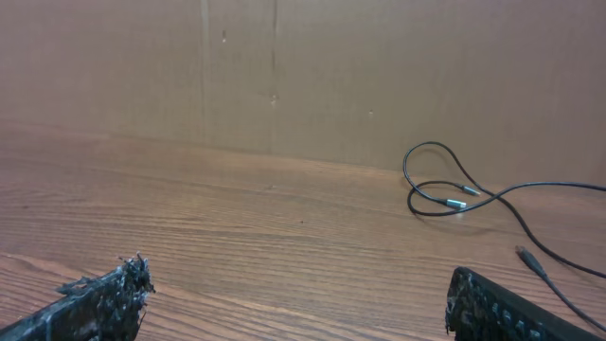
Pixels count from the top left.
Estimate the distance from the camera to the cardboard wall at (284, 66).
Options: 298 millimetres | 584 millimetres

584 millimetres

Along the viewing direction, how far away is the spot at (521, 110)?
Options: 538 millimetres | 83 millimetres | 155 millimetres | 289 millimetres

538 millimetres

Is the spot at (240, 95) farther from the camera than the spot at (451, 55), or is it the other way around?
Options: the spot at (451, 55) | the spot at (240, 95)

the spot at (240, 95)

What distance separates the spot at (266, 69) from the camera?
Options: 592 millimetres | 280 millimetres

592 millimetres

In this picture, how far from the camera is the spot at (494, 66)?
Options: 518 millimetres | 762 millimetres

518 millimetres

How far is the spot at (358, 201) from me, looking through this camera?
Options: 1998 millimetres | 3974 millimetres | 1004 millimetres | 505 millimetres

505 millimetres

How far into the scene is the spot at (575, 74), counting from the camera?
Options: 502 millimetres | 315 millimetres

502 millimetres

